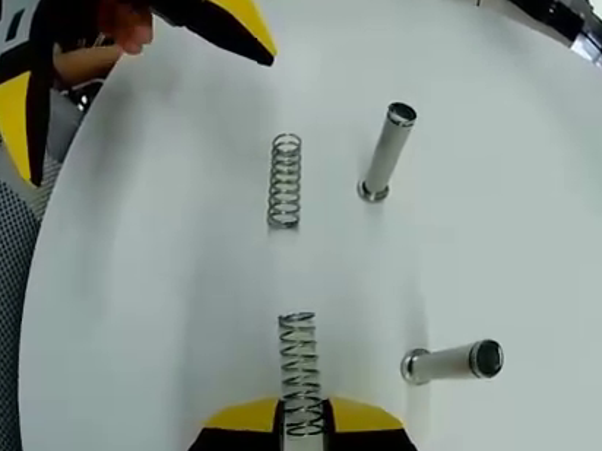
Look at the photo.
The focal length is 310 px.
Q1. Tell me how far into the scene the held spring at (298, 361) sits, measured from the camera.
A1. 12.3 cm

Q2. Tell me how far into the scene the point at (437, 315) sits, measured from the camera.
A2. 13.4 cm

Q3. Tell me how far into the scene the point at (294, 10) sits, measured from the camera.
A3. 27.7 cm

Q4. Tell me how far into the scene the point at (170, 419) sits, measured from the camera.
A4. 10.8 cm

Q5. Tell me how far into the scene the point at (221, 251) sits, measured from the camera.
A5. 14.7 cm

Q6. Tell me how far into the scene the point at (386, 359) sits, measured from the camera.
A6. 12.4 cm

